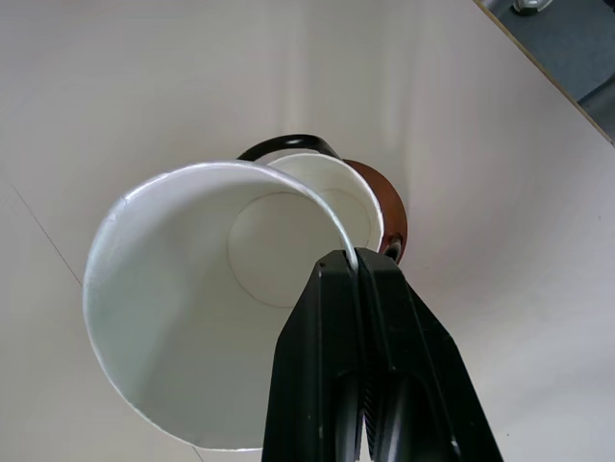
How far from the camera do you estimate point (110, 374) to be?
0.312 ft

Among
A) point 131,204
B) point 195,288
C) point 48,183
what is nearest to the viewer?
point 131,204

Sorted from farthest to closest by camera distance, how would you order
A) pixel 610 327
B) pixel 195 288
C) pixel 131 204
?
pixel 610 327, pixel 195 288, pixel 131 204

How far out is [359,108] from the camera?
0.29 m

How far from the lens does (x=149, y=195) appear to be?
9.6cm

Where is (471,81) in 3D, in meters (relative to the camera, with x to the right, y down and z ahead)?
(0.119, -0.109, 0.272)

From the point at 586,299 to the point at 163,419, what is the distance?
291 millimetres

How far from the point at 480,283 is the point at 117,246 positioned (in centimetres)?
25.6

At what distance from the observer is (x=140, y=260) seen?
0.11m

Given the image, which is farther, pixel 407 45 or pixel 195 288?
pixel 407 45

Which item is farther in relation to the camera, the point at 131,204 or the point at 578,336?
the point at 578,336

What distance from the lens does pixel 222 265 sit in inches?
6.40

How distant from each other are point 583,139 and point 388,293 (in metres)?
0.27

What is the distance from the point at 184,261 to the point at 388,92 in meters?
0.21

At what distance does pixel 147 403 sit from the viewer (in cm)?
9.7

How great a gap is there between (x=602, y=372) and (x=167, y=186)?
318 millimetres

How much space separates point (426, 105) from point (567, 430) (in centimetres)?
25.7

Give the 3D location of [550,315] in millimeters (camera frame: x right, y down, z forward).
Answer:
(176, 60, 272)

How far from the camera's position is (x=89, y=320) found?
9.5 centimetres

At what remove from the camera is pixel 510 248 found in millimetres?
276

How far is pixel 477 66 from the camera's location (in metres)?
0.27

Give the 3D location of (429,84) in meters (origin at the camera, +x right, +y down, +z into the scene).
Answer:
(0.089, -0.109, 0.277)
